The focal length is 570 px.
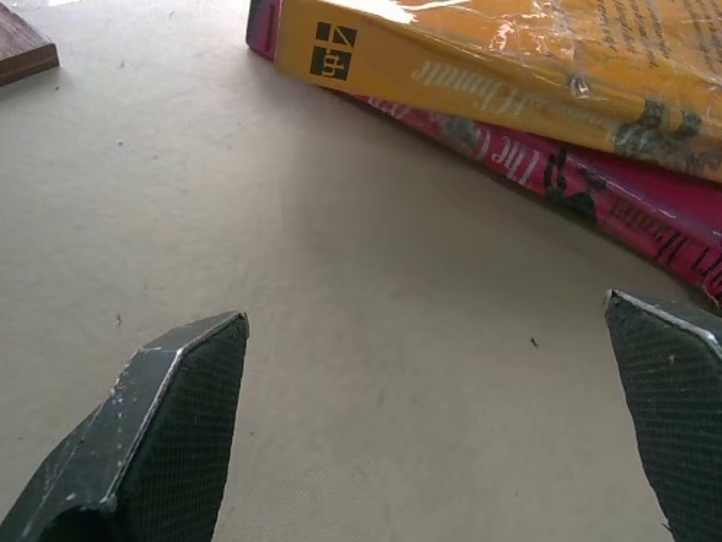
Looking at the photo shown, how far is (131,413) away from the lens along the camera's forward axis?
0.217 feet

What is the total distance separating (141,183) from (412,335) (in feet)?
0.305

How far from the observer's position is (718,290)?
18.0 centimetres

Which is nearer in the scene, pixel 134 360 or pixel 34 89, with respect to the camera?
pixel 134 360

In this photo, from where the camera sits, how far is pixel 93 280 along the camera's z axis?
0.150 meters

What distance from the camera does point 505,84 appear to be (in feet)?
0.541

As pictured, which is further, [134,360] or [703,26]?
[703,26]

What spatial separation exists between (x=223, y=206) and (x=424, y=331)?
0.233 feet

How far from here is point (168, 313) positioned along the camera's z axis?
0.149 metres

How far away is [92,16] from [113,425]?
20.3 centimetres

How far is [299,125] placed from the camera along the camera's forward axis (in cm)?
20.7

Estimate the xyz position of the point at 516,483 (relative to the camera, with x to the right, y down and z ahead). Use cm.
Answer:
(4.0, 5.4, 14.2)

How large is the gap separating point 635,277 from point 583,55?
0.079m

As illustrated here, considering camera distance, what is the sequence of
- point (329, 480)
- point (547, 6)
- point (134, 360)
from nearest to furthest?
point (134, 360), point (329, 480), point (547, 6)

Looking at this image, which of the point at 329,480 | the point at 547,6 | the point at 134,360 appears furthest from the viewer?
the point at 547,6

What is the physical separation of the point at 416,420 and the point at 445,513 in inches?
0.94

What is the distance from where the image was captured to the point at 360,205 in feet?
0.621

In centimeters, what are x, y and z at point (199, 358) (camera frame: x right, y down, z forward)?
(-2.2, 1.2, 7.9)

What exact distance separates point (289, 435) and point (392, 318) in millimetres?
46

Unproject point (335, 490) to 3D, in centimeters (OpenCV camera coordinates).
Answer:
(-0.6, 5.1, 13.0)

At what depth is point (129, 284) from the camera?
0.498 ft

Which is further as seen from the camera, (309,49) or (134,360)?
(309,49)

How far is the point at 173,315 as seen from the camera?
14.9 centimetres
